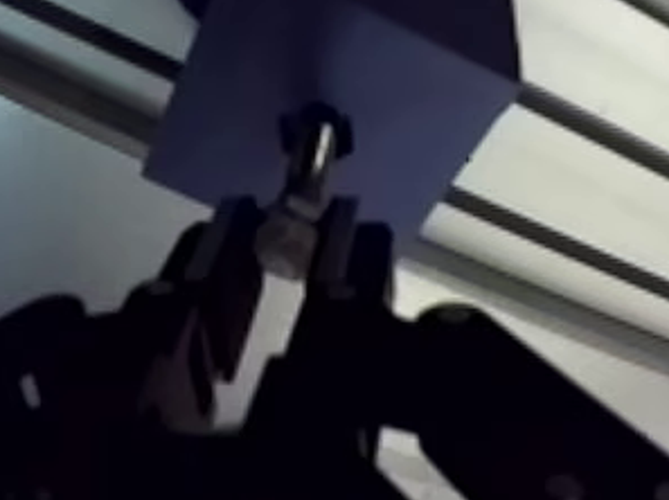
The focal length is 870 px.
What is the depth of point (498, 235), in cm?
32.4
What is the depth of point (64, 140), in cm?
28.9
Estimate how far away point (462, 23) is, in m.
0.213
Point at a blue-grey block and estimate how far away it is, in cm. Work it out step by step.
Pixel: (357, 14)
Edges: (206, 11), (476, 146)
Apparent size = sqrt((476 - 206)^2 + (146 - 11)^2) = 302 px
Actual size ≈ 7.3 cm
Depth = focal length * actual size / apparent size = 870 * 7.3 / 302 = 21.0 cm
